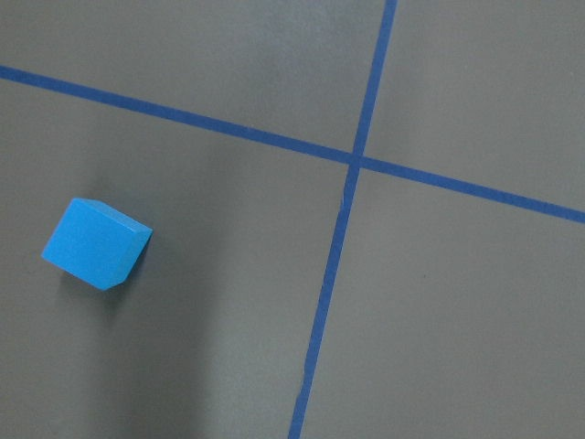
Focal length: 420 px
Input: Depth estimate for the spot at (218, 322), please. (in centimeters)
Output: 36.1
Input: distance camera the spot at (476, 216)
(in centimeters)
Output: 38.1
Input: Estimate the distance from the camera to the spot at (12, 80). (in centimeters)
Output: 34.5
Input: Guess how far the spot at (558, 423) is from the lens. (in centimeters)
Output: 38.7
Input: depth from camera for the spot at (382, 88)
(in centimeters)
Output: 37.3
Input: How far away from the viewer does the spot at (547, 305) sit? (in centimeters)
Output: 38.7
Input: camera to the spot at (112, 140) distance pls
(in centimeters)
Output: 35.3
